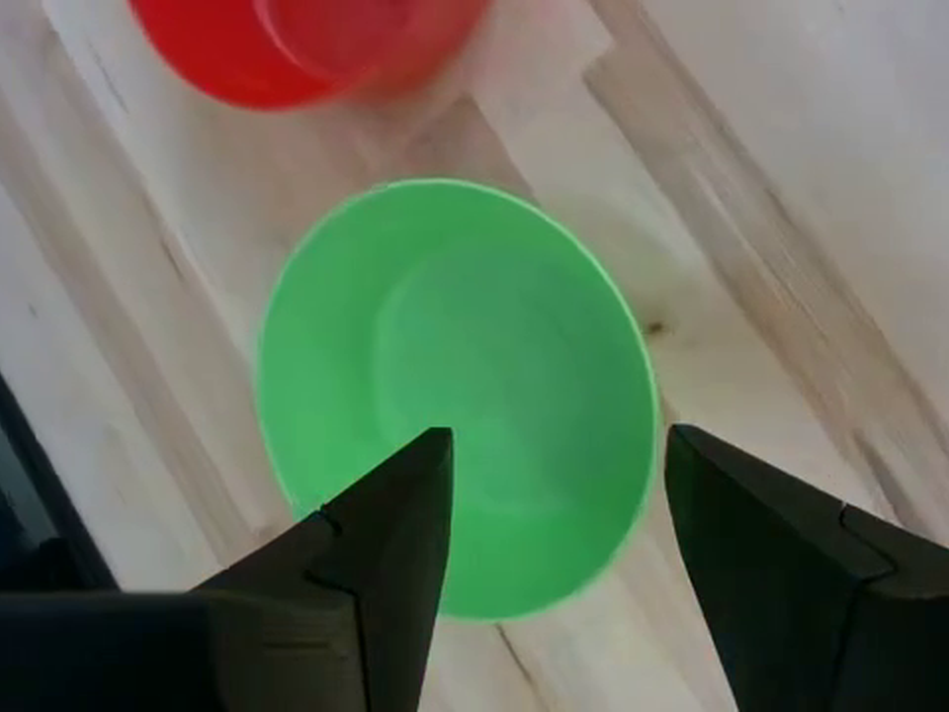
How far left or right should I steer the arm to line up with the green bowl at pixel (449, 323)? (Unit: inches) About 1.2 inches to the left, I think.
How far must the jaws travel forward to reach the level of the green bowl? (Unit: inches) 4.2 inches ahead.
